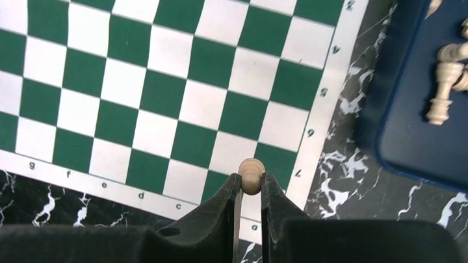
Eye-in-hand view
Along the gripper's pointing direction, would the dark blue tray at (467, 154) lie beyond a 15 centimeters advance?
nope
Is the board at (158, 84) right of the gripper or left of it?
My answer: left.
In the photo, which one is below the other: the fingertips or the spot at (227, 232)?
The spot at (227, 232) appears below the fingertips in the photo.
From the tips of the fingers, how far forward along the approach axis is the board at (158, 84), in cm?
Something like 11.9 centimeters.
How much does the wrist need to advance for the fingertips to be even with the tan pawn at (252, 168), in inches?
0.3 inches forward.
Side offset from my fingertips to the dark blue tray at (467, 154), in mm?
About 182 millimeters to the right, I think.
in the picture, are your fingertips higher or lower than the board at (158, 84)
In the picture, the fingertips appear lower than the board at (158, 84).
